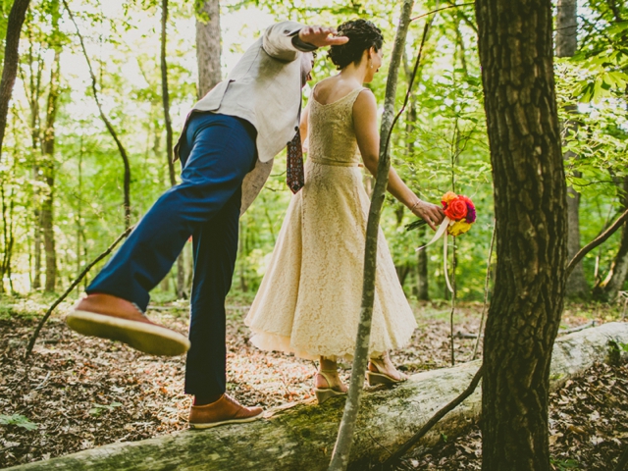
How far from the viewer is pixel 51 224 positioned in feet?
41.4

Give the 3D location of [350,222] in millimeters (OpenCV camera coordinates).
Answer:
(216, -79, 2413)

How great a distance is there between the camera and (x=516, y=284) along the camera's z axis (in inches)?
63.0

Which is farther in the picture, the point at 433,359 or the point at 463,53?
the point at 463,53

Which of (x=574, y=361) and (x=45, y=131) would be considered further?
(x=45, y=131)

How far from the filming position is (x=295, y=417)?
2.21 metres

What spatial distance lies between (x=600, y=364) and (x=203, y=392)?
3.88 metres

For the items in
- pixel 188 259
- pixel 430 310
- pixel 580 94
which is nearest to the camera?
pixel 580 94

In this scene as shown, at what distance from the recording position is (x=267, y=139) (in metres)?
2.02

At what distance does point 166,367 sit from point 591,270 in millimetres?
17071

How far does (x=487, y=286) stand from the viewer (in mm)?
3587

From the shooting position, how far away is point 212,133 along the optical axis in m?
1.83

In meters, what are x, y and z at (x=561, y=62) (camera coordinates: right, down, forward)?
(2.22, -1.56, 3.72)

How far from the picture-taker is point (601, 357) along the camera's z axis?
4.03 metres

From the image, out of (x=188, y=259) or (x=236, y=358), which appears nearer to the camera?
(x=236, y=358)

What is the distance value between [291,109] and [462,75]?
281 cm

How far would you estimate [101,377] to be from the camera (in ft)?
11.3

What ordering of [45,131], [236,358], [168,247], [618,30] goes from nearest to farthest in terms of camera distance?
[168,247], [618,30], [236,358], [45,131]

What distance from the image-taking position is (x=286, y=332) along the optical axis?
2408mm

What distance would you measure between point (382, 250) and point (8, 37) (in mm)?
4477

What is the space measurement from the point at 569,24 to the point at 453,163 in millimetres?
6912

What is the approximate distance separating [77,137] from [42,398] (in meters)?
13.5

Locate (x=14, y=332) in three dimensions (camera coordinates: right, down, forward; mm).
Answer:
(-3637, 1172, 4799)
